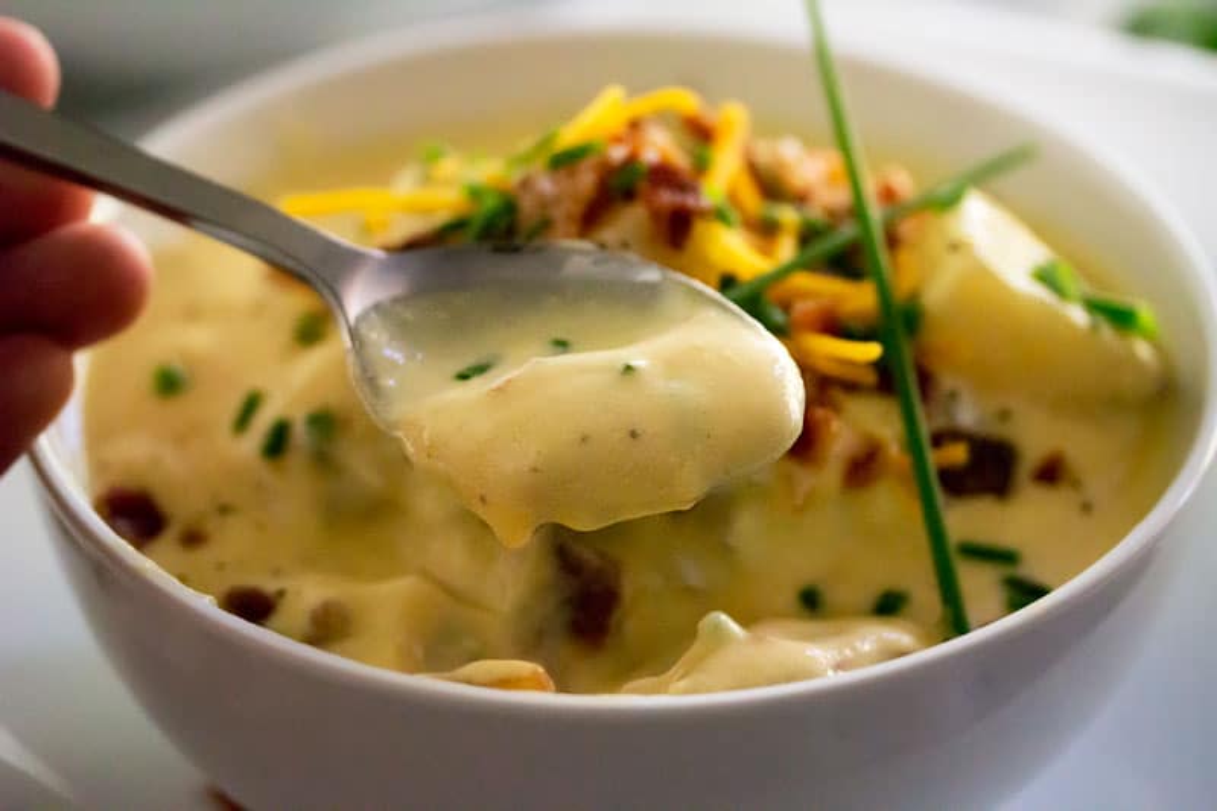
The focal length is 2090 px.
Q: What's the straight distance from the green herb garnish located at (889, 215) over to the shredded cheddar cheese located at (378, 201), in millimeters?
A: 70 millimeters
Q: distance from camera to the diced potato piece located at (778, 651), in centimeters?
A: 23.2 centimeters
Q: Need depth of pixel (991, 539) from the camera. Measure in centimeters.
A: 26.6 centimeters
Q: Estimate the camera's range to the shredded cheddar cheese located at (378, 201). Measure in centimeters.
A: 28.7 centimeters
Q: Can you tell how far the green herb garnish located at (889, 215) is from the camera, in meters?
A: 0.282 meters
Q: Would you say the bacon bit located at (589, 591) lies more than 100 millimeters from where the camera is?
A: yes
